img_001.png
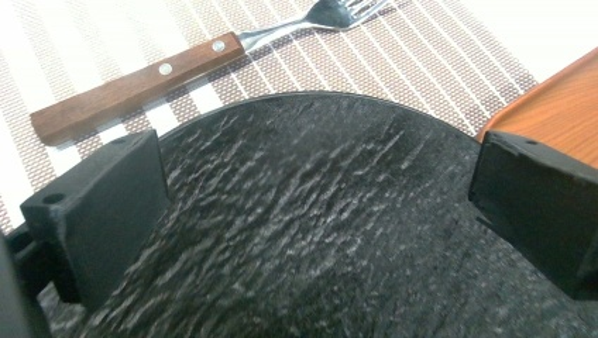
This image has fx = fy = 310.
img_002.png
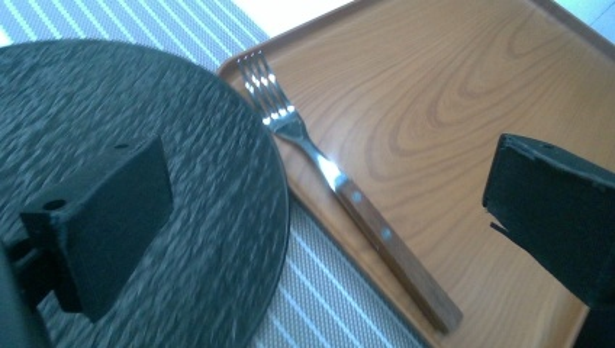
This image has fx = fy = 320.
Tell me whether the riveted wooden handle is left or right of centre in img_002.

right

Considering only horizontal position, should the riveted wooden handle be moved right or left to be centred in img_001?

right

